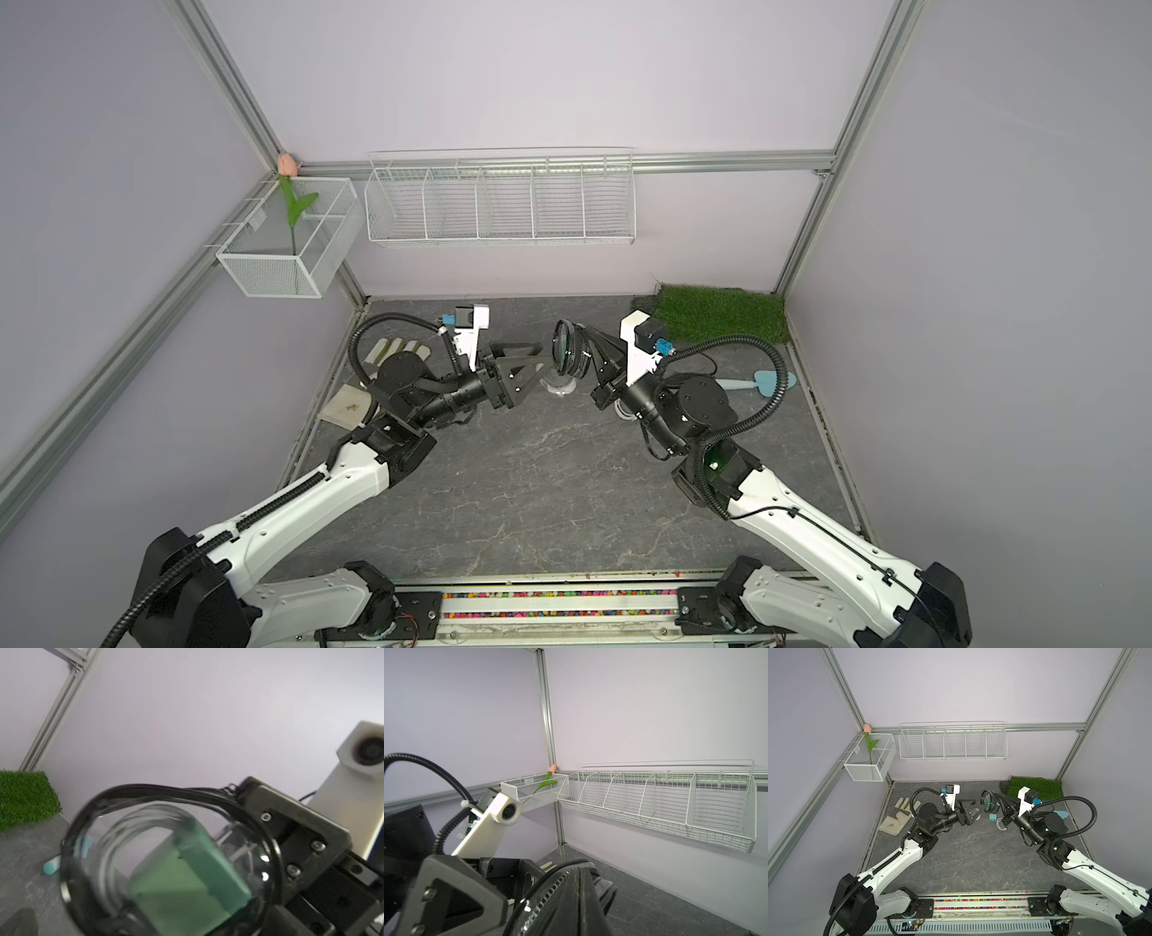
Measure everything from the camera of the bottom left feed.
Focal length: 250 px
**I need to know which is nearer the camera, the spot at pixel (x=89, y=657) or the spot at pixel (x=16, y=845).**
the spot at pixel (x=16, y=845)

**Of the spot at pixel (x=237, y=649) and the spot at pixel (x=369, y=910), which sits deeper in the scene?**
the spot at pixel (x=237, y=649)

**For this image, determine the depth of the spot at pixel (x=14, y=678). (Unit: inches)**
20.5 in

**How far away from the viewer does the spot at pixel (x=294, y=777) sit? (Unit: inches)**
27.8 in

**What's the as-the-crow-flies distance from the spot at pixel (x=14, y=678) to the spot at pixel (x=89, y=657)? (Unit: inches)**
9.1 in

